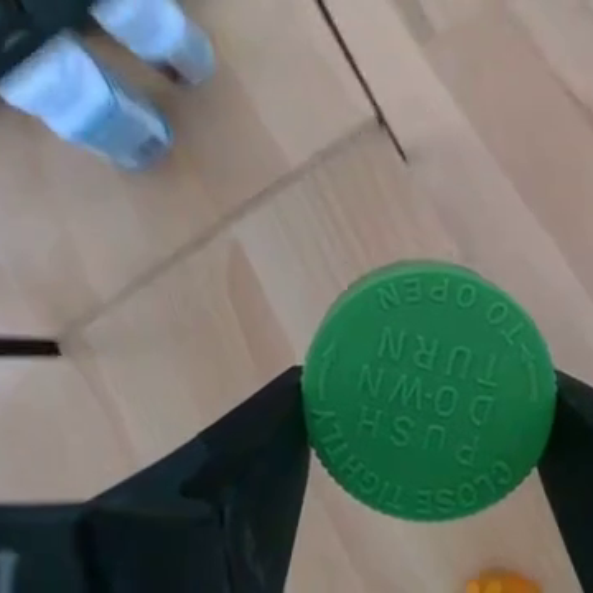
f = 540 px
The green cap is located 1.7 cm from the end effector's fingertips.
